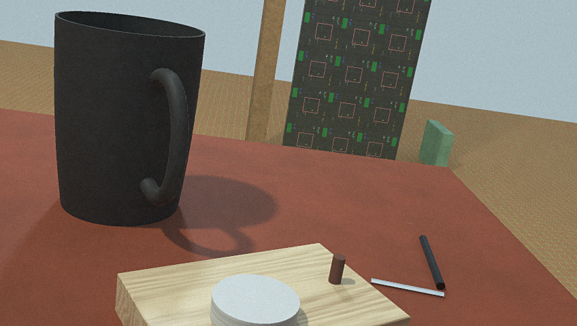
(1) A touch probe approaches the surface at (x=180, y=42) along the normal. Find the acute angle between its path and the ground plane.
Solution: roughly 0 degrees
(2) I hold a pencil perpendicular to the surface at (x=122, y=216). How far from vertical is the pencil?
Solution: roughly 84 degrees
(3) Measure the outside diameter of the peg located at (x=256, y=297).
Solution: roughly 4 centimeters
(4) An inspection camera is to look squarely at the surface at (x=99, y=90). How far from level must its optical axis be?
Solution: roughly 1 degree
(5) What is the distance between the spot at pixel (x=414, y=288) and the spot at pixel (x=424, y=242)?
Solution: roughly 6 centimeters
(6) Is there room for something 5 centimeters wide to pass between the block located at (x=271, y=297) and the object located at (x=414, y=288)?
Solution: no
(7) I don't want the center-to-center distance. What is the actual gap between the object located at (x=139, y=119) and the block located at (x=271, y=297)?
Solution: roughly 5 centimeters
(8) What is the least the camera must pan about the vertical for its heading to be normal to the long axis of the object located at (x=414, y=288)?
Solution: roughly 7 degrees
